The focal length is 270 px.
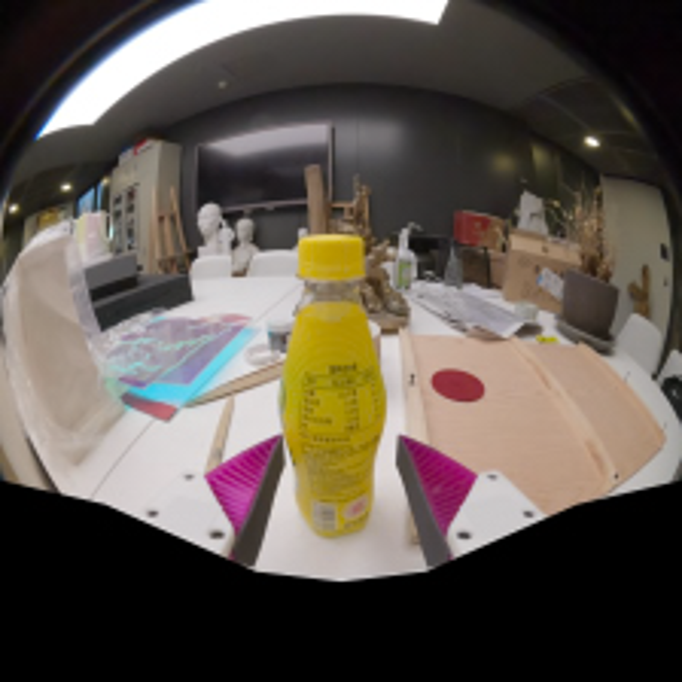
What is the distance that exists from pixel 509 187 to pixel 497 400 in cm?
288.3

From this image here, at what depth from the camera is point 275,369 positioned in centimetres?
43.4

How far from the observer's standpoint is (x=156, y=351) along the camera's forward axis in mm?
422

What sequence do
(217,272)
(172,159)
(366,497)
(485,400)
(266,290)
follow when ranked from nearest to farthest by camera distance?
(366,497)
(485,400)
(266,290)
(217,272)
(172,159)

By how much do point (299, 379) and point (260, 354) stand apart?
1.280 ft

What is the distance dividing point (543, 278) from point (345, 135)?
7.551 ft

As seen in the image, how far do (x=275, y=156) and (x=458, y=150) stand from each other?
184.2 centimetres

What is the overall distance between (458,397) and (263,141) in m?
2.836

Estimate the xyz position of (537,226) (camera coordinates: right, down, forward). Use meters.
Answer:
(1.827, -1.056, 1.791)

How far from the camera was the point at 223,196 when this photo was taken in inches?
89.87

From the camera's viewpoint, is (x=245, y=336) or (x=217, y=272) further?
(x=217, y=272)

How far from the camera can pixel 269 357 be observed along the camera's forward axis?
1.540 ft

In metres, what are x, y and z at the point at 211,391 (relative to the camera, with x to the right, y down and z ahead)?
(-0.200, 0.079, 0.371)

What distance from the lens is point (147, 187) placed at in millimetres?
1909

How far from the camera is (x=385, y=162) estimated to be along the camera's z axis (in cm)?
213.6

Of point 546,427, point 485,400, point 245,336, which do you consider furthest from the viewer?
point 245,336

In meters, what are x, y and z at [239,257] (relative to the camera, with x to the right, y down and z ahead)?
(-0.978, -0.790, 2.328)

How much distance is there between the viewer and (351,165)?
7.144 ft

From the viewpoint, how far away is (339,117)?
195.3cm

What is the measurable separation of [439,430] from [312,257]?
0.911ft

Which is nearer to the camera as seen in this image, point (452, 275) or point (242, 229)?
point (452, 275)

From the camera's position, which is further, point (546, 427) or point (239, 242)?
point (239, 242)

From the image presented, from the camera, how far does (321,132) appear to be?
197.7cm
